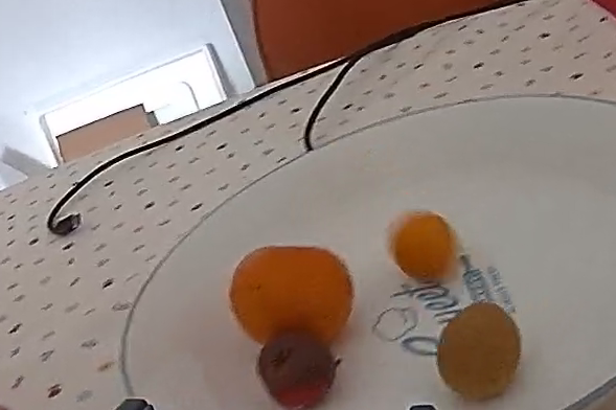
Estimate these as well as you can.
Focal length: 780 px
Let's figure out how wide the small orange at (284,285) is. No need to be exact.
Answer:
Looks like 3 centimeters.
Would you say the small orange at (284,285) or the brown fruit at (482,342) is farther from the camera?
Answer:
Probably the small orange.
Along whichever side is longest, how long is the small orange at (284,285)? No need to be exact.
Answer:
It's 4 centimeters long.
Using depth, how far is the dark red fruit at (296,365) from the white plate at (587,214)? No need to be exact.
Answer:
Looks like 12 centimeters.
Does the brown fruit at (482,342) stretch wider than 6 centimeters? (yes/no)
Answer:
No.
